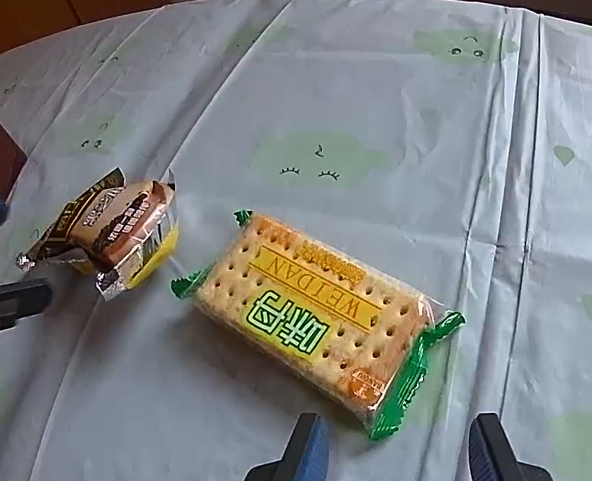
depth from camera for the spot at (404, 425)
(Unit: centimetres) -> Depth: 15.7cm.
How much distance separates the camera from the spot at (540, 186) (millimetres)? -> It's 199mm away.
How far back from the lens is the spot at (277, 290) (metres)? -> 0.180m, roughly.
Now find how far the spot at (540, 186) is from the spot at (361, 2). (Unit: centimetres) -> 21.8cm or so.
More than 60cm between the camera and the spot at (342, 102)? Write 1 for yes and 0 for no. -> 0
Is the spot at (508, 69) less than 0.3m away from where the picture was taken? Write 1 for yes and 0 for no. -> 1
